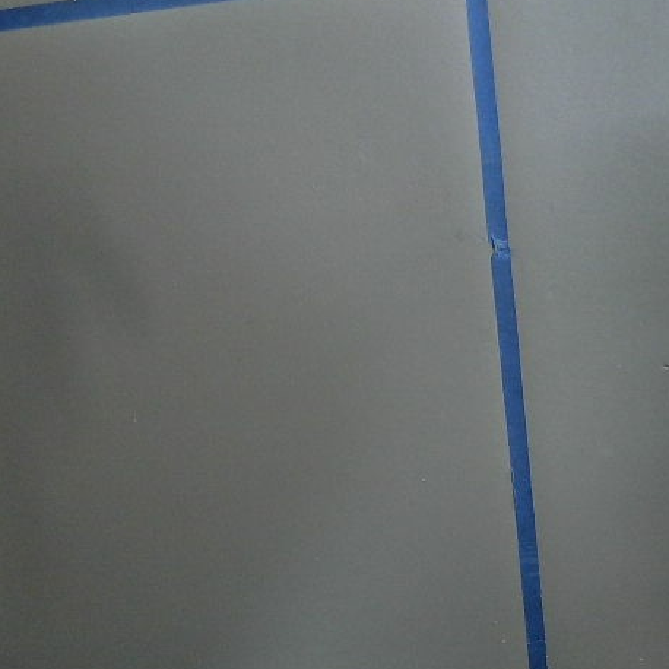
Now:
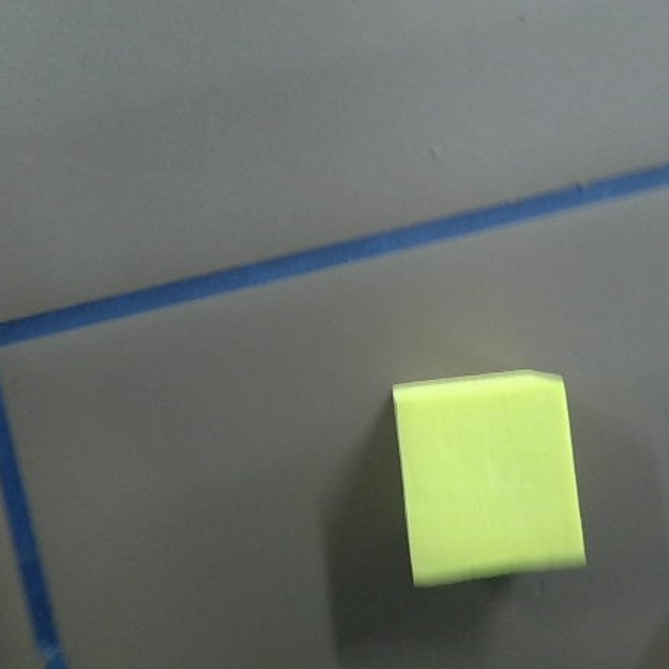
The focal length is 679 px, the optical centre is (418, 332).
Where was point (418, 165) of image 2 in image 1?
out of view
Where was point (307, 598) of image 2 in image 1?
out of view
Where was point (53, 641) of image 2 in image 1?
[501, 235]
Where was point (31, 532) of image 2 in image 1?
[496, 138]
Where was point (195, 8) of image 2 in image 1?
out of view
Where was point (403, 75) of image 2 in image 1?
out of view
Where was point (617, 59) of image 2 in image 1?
out of view
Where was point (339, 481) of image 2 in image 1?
out of view
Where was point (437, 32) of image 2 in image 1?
out of view
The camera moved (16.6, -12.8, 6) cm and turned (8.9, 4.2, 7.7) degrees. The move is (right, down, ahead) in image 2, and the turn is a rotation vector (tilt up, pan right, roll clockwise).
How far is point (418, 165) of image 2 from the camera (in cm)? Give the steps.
Same point in image 1: out of view, so can't triangulate
Depth by eye ≈ 29.6 cm
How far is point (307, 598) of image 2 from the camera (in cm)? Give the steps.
Same point in image 1: out of view, so can't triangulate
Depth by eye ≈ 29.0 cm
